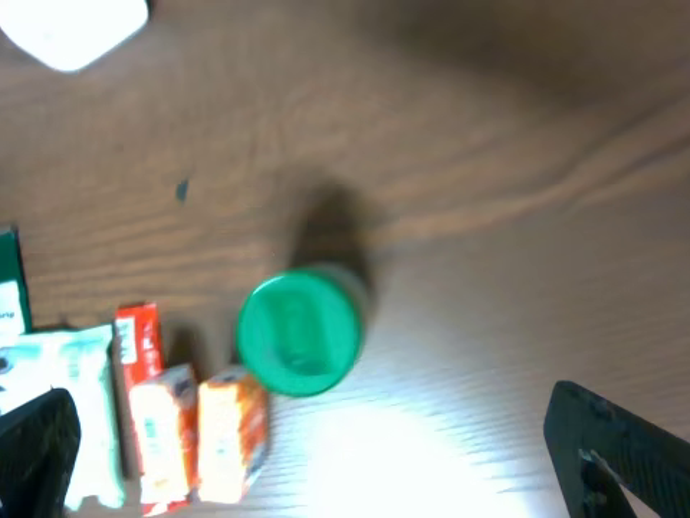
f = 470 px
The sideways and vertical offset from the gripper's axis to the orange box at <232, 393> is 0.044 m left and 0.121 m down.
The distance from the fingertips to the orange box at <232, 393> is 0.198 m.
